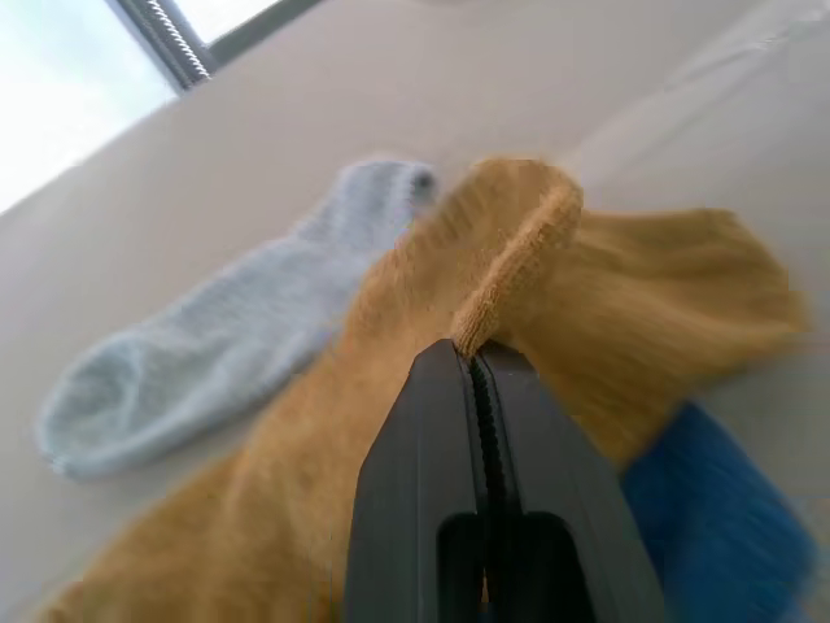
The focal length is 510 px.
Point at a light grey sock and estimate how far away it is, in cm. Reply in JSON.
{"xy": [219, 344], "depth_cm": 21.7}
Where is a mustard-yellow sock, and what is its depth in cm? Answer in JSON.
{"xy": [519, 280], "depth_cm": 10.1}
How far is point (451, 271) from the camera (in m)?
0.133
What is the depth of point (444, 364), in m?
0.081
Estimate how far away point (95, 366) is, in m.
0.225
